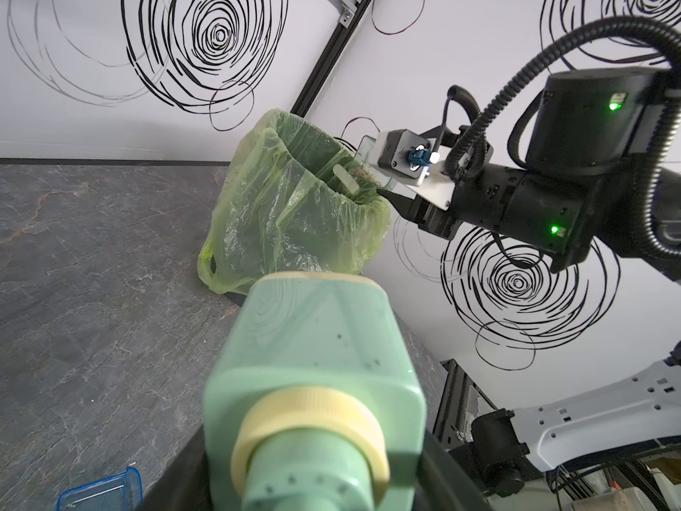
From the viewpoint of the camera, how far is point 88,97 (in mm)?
428

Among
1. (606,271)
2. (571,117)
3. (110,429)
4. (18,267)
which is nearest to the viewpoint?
(571,117)

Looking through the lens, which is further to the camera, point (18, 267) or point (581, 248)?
point (18, 267)

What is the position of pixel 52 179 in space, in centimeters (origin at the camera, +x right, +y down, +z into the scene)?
(-42.2, -10.5, 39.6)

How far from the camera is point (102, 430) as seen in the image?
266 millimetres

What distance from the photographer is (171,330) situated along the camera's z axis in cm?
37.4

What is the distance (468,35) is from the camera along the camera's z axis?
655 millimetres

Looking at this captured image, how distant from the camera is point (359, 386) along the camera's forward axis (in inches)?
2.74

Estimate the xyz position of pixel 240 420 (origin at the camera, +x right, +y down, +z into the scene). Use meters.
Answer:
(-0.024, 0.037, 0.069)

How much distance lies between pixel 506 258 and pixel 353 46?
597mm

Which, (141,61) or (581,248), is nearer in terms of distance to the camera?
(581,248)

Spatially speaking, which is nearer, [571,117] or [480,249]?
[571,117]

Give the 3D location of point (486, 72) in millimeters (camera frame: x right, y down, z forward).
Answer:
(294, -350, 656)

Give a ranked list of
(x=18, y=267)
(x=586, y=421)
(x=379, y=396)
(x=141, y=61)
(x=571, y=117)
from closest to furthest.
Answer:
1. (x=379, y=396)
2. (x=571, y=117)
3. (x=18, y=267)
4. (x=586, y=421)
5. (x=141, y=61)

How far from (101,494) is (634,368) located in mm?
892

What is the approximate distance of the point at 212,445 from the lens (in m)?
0.07

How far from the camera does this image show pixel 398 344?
8.5 cm

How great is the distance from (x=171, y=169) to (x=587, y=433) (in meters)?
0.78

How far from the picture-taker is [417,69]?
2.318ft

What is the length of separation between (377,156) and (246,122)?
0.57 meters

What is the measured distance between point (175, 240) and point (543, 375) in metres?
0.82

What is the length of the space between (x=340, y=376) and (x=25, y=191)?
52.5 centimetres

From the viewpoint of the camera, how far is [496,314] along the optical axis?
29.23 inches
